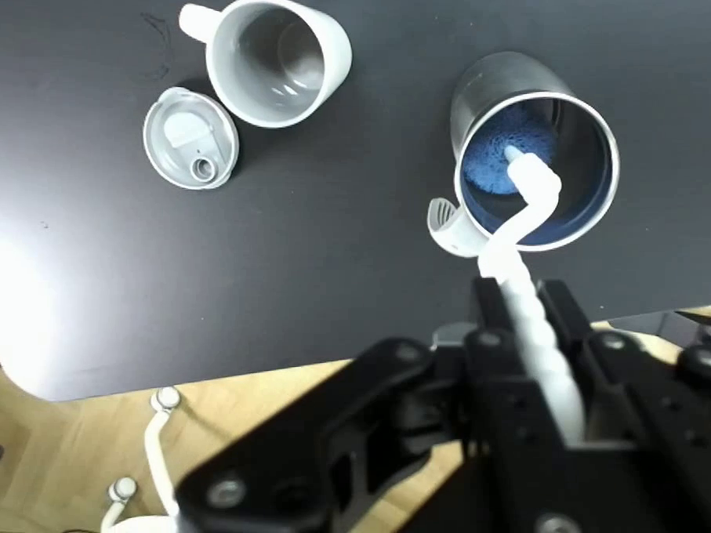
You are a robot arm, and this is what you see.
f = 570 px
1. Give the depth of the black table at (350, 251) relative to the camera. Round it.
Its depth is about 58 centimeters.
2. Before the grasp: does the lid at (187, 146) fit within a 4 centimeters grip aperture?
No
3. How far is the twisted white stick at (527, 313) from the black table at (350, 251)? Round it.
I'd say 44 centimeters.
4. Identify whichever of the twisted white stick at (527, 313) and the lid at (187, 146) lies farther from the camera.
It would be the lid.
